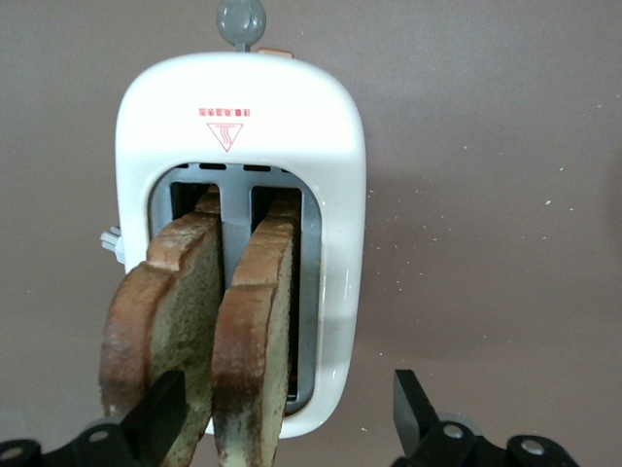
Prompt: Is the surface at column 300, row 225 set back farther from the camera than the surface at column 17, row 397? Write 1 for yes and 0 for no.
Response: 0

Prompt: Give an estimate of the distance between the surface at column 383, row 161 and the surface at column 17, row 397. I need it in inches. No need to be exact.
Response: 19 in.

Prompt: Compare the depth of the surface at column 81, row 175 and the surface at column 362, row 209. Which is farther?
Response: The surface at column 81, row 175.

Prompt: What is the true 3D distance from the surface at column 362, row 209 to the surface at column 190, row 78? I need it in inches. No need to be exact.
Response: 4 in.

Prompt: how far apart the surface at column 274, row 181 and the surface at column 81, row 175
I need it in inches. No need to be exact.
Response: 10 in.

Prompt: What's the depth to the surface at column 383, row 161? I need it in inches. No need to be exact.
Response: 13 in.

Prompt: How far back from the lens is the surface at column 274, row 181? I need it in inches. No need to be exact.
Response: 7 in.

